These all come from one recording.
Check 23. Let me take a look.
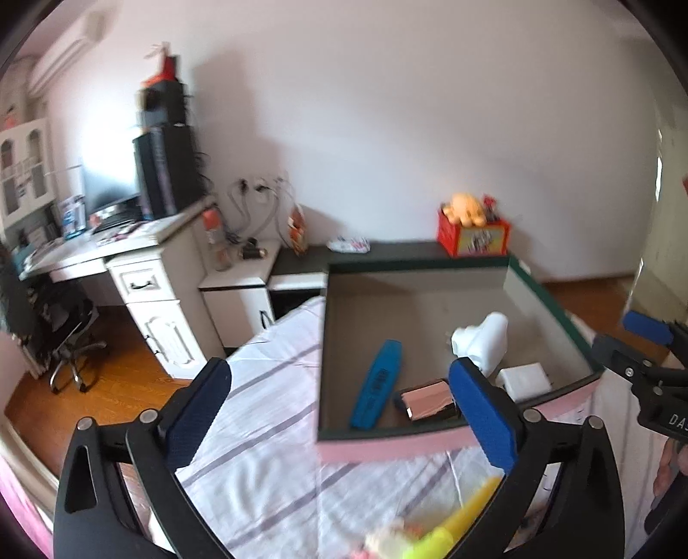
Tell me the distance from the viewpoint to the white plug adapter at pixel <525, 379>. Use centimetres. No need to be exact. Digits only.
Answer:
19
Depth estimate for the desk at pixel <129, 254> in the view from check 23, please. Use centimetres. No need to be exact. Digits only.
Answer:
73
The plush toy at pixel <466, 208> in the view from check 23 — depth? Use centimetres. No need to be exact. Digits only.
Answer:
103
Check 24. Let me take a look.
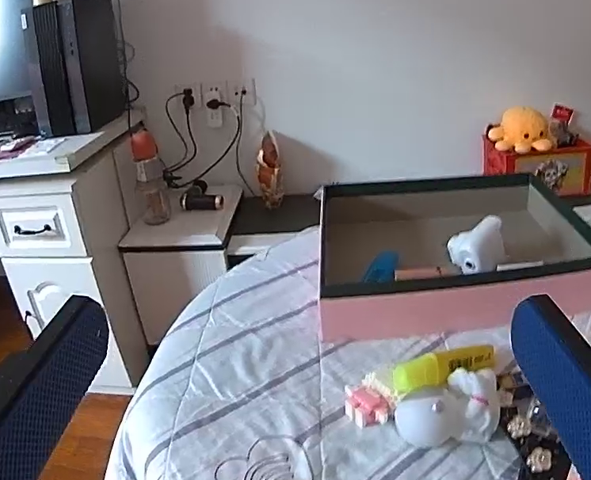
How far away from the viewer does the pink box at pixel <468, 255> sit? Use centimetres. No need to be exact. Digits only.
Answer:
46
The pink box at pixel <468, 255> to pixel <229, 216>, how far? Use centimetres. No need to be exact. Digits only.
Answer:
99
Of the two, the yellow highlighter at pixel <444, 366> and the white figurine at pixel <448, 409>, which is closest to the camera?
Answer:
white figurine
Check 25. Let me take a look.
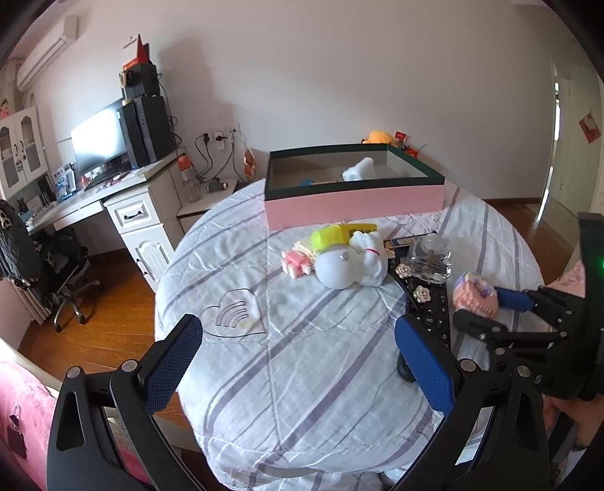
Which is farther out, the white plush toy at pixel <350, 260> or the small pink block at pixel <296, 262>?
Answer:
small pink block
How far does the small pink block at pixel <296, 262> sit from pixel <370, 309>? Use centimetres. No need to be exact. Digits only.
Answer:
9
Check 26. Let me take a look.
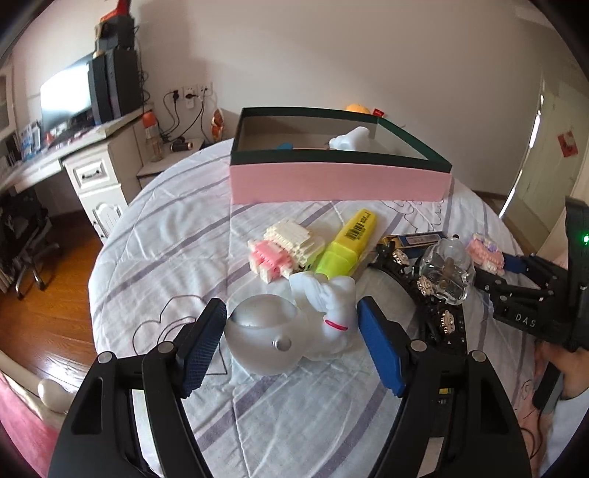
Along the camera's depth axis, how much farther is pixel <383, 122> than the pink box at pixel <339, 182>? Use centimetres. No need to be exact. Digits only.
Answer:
15
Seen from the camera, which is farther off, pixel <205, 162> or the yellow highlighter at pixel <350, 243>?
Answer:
pixel <205, 162>
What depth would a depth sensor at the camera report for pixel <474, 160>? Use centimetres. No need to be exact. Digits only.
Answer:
154
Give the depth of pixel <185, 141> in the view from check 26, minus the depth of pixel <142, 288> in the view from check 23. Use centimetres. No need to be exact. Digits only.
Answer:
35
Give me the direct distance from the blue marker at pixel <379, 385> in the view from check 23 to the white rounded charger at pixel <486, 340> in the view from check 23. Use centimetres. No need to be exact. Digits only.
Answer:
11
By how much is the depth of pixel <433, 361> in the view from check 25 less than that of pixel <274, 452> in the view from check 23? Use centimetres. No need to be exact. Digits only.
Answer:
12
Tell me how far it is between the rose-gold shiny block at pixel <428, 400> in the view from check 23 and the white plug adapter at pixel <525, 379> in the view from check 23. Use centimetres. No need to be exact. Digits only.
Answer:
11
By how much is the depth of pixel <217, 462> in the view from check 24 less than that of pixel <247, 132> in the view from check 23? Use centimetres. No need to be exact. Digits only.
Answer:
71
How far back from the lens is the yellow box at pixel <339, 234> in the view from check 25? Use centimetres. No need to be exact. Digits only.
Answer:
24
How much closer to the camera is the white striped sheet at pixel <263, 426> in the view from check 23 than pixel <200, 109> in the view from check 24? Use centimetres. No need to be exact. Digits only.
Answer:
126
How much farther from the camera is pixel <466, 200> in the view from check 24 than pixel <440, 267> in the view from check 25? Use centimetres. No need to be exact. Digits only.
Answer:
41
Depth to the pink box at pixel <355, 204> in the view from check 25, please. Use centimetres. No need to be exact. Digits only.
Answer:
31
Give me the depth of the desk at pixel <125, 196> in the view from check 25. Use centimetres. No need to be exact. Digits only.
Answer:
84
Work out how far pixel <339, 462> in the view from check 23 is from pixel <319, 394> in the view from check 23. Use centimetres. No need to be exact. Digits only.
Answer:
6
